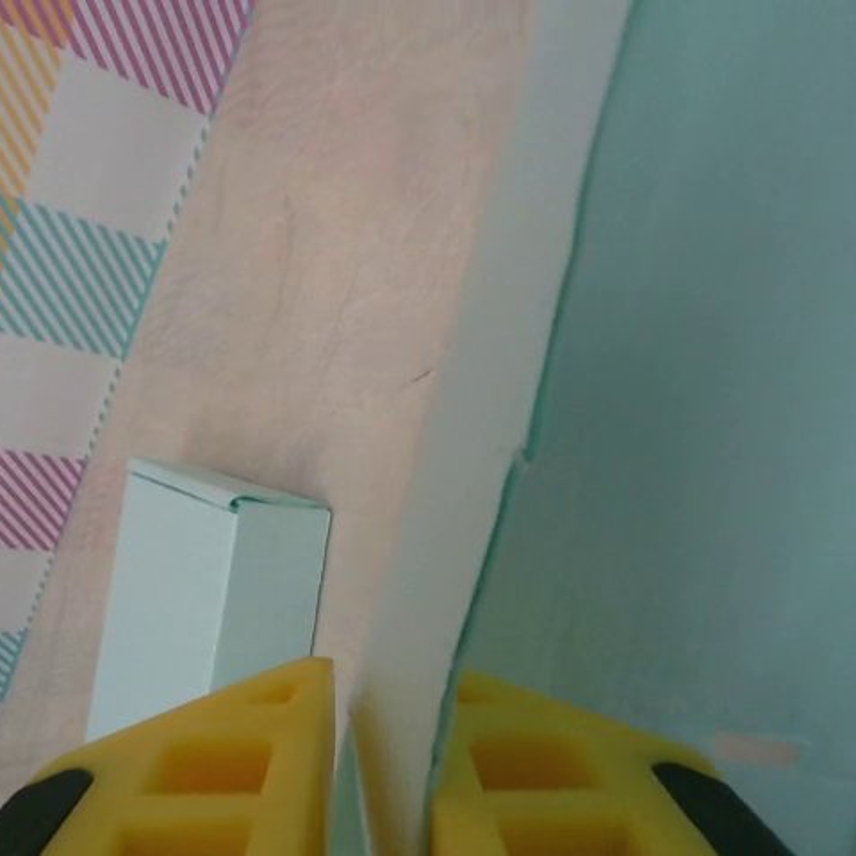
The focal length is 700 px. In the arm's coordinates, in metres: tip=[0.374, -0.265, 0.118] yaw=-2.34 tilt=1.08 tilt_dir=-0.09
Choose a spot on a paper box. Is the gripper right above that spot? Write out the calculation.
Paper box: at (748, 395)
Going straight down, the gripper lands at: (707, 670)
Gap right in the image ≈ 0.021 m
Gap up in the image ≈ 0.058 m
Image right, in the arm's axes = (cos(yaw), sin(yaw)) = (cos(-2.34), sin(-2.34)) = (-0.696, -0.718)
Image up, in the arm's axes = (-sin(yaw), cos(yaw)) = (0.718, -0.696)
Move = gap right × image right + gap up × image up = 0.021 × (-0.696, -0.718) + 0.058 × (0.718, -0.696) = (0.027, -0.055) m
Goal = tip + move = (0.374, -0.265) + (0.027, -0.055) = (0.401, -0.320) m
Distance to move = √(0.027² + (-0.055)²) = 0.061 m
Lined up (within 0.02 m)? 0.061 ≥ 0.02, so no
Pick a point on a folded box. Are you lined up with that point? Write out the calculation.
Folded box: at (204, 607)
Going straight down, the gripper lands at: (707, 670)
Gap right in the image ≈ -0.155 m
Gap up in the image ≈ 0.019 m
Image right, in the arm's axes = (cos(yaw), sin(yaw)) = (cos(-2.34), sin(-2.34)) = (-0.696, -0.718)
Image up, in the arm's axes = (-sin(yaw), cos(yaw)) = (0.718, -0.696)
Move = gap right × image right + gap up × image up = -0.155 × (-0.696, -0.718) + 0.019 × (0.718, -0.696) = (0.122, 0.098) m
Goal = tip + move = (0.374, -0.265) + (0.122, 0.098) = (0.496, -0.167) m
Distance to move = √(0.122² + 0.098²) = 0.156 m
Lined up (within 0.02 m)? 0.156 ≥ 0.02, so no
